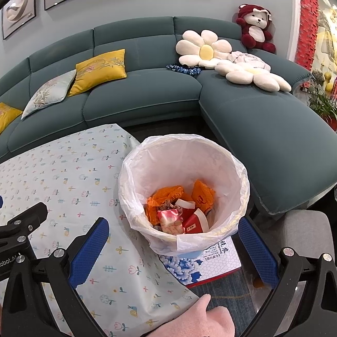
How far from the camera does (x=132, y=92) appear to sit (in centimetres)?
80.6

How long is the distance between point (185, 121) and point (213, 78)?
0.445 m

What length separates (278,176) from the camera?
0.413 meters

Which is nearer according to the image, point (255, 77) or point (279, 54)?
point (255, 77)

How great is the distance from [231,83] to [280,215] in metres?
0.724

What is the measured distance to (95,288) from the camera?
7.56 inches

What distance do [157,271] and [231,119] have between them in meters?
0.601

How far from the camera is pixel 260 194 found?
44.9 centimetres

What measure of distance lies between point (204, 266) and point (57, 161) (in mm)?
544

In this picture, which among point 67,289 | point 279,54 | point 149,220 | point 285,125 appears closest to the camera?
point 67,289

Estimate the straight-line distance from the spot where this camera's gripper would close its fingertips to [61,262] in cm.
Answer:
9.3

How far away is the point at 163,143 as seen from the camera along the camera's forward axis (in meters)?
0.378

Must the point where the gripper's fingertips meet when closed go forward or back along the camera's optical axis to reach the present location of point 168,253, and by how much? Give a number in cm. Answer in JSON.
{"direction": "forward", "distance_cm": 13.6}

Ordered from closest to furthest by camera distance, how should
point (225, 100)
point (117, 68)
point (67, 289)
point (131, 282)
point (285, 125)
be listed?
point (67, 289) < point (131, 282) < point (285, 125) < point (225, 100) < point (117, 68)

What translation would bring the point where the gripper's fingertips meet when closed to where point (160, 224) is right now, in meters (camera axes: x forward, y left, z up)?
(0.283, 0.027, -0.108)

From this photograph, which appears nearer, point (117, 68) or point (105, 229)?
point (105, 229)

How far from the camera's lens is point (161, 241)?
0.243 m

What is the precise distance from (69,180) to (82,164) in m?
0.055

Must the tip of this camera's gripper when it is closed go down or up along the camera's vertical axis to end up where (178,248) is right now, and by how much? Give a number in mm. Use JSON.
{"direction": "down", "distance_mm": 76}

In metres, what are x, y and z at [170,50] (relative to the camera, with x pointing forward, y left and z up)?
(1.091, -0.007, 1.001)

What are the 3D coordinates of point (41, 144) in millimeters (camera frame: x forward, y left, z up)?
(797, 829, 164)

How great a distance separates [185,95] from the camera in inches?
33.48

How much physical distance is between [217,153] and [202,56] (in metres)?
1.182

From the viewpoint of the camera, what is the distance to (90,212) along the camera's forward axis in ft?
0.954

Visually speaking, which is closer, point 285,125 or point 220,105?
point 285,125

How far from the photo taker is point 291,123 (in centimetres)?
51.9

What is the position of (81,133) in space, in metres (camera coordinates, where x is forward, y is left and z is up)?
(0.484, 0.297, 0.122)
